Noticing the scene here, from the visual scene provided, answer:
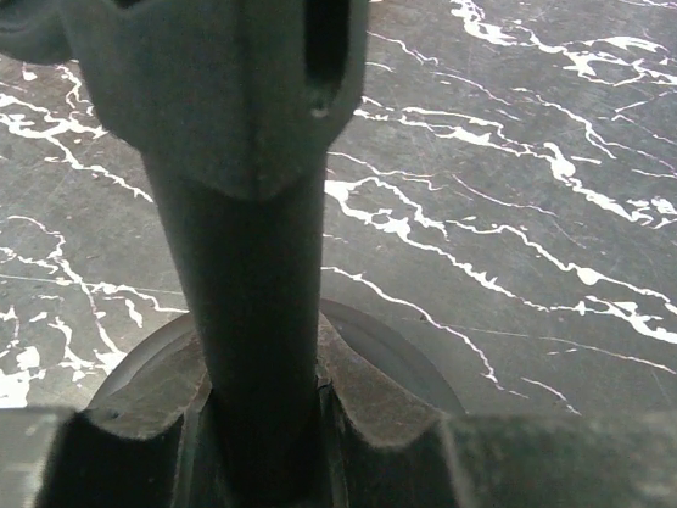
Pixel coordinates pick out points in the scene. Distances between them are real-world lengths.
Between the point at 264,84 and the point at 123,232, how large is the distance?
17.5cm

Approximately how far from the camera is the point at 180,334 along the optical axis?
172 mm

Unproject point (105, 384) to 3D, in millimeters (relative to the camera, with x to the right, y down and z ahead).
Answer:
(-74, 41, 160)

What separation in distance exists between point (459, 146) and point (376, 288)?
0.294 ft

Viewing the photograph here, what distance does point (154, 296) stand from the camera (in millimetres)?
181

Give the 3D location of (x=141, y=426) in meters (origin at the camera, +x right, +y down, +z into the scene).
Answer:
(-0.024, 0.021, 0.062)

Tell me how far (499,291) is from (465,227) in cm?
3.1

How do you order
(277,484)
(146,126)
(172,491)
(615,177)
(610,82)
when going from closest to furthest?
(146,126) < (172,491) < (277,484) < (615,177) < (610,82)

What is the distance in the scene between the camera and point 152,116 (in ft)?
0.148

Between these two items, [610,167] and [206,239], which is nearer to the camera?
[206,239]

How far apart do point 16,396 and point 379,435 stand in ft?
0.464

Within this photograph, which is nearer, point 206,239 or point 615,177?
point 206,239

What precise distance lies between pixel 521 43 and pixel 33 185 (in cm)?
26.3

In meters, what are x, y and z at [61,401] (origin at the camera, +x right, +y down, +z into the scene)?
(-0.086, 0.046, 0.155)

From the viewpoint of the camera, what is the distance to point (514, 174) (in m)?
0.236

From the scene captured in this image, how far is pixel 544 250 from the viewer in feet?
0.691

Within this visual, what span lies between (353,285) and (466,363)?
1.82 inches

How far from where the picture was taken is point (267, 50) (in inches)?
1.57

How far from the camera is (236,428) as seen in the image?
88 millimetres

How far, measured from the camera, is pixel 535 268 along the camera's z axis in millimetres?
204

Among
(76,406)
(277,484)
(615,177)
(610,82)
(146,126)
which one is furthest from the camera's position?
(610,82)

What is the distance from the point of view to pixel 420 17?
31.2cm

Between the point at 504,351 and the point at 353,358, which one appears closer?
the point at 353,358
